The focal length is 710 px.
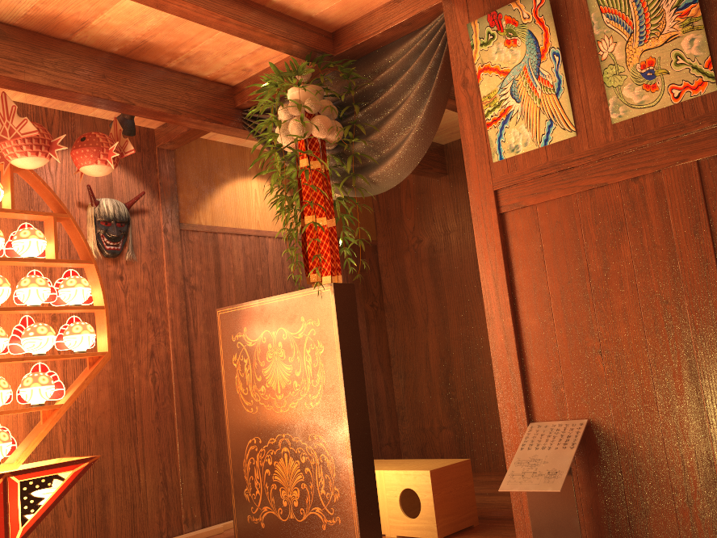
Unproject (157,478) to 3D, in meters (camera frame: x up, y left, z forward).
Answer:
(-1.21, 1.16, 4.28)

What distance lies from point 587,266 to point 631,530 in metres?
0.96

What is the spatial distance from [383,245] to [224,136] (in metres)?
1.71

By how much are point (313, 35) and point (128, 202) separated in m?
1.64

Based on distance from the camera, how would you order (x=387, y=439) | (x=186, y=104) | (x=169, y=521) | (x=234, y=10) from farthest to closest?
(x=387, y=439)
(x=169, y=521)
(x=186, y=104)
(x=234, y=10)

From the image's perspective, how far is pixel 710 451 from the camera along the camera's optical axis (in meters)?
2.32

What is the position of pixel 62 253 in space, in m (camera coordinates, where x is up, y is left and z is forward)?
(0.09, 1.63, 4.12)

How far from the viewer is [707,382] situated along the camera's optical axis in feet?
7.60

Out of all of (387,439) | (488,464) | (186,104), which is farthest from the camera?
(387,439)

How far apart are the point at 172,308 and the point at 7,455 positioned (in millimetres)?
1454

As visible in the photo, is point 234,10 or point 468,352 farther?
point 468,352

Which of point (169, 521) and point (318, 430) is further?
point (169, 521)

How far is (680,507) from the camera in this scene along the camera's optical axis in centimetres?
238

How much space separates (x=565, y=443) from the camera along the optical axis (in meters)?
2.56

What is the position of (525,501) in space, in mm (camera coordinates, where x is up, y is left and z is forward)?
(-909, -653, 2764)

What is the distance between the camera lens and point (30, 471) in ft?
10.1

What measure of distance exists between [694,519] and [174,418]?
306 cm

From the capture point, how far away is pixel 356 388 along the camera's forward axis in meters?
3.24

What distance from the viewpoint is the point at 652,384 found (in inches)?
96.6

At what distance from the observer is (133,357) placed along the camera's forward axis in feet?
14.1

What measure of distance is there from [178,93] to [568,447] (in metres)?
2.68

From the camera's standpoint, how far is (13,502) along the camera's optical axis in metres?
3.01
